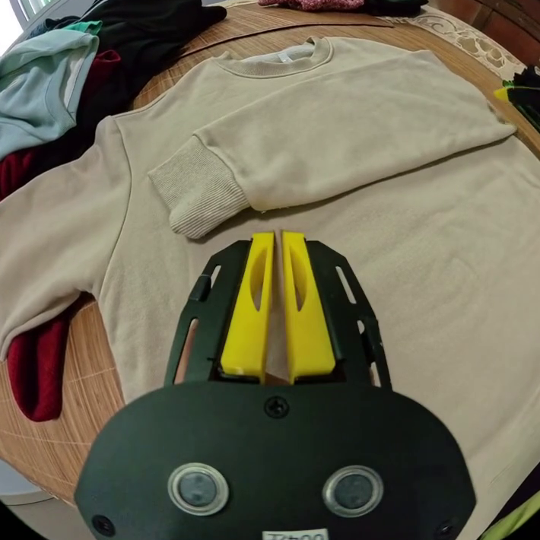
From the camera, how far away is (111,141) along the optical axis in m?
0.23

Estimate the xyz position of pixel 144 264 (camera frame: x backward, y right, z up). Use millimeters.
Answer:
(-201, -130, 3)

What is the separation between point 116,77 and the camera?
10.61 inches

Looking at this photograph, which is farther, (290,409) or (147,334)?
(147,334)

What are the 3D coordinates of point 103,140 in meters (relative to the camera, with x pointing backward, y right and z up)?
(-0.237, -0.270, 0.193)

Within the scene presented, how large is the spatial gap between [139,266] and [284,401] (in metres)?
0.20

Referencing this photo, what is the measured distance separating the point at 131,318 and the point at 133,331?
13 millimetres

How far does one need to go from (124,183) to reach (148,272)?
0.13 metres

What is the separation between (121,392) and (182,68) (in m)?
0.64

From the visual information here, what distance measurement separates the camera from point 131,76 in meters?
0.30

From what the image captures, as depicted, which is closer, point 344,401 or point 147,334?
point 344,401

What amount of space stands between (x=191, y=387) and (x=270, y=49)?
60.9cm

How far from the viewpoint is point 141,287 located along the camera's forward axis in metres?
0.20

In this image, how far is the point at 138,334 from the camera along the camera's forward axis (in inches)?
7.28

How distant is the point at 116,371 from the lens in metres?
0.19

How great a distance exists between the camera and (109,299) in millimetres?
194

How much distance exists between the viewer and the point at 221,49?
0.35 metres

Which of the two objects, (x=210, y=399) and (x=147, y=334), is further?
(x=147, y=334)

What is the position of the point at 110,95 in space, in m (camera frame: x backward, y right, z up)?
(-0.272, -0.340, 0.344)

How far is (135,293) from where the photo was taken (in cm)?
19.5

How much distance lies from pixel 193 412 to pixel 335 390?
4.0 cm
